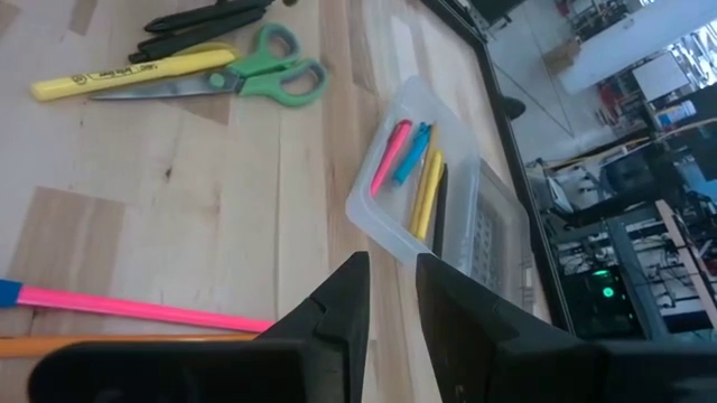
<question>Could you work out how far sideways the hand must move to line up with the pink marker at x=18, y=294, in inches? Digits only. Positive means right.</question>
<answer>-6.1</answer>
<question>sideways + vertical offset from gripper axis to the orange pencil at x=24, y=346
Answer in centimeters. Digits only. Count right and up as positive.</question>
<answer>(-14.9, -5.2)</answer>
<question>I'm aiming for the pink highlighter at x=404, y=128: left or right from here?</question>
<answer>right</answer>
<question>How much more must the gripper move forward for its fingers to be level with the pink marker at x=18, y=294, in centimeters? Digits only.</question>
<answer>3.3</answer>
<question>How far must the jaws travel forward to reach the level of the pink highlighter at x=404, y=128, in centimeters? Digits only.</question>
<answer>31.2</answer>
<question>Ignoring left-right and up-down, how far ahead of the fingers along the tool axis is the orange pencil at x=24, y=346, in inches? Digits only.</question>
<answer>0.9</answer>
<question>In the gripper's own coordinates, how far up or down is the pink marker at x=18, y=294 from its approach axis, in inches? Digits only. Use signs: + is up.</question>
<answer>-1.3</answer>
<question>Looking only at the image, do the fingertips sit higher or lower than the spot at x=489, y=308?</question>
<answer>higher</answer>
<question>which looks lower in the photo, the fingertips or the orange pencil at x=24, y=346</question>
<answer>the orange pencil at x=24, y=346</answer>
